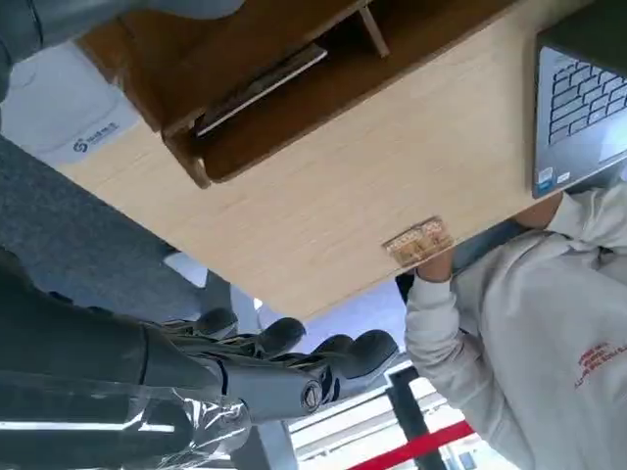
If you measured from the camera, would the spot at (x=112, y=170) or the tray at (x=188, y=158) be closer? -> The tray at (x=188, y=158) is closer.
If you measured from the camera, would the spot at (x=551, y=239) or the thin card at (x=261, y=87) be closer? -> The thin card at (x=261, y=87) is closer.
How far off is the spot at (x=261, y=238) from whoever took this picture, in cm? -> Close to 46.5 centimetres.
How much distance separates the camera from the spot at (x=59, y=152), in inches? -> It's 10.8 inches away.
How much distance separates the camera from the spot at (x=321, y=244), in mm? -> Around 512 millimetres.
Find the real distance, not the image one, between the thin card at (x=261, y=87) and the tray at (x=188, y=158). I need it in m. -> I get 0.048 metres.
